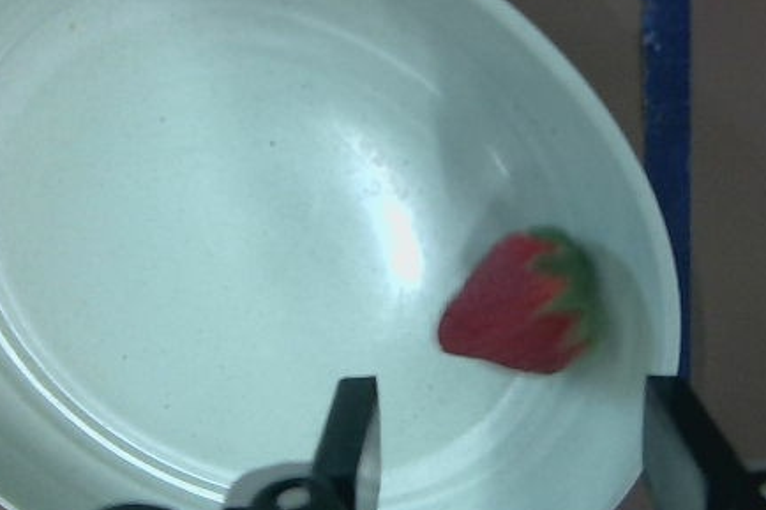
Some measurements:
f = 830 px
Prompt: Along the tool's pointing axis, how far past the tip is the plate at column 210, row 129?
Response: Roughly 3.4cm ahead of the tips.

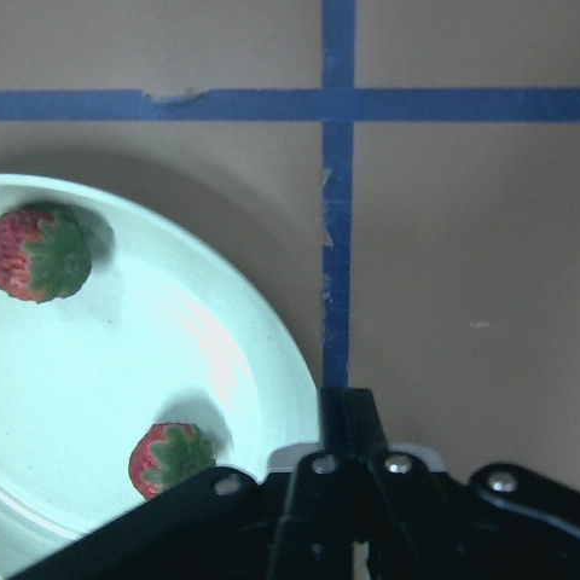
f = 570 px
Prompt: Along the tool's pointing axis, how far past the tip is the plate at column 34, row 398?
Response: Roughly 6.8cm ahead of the tips.

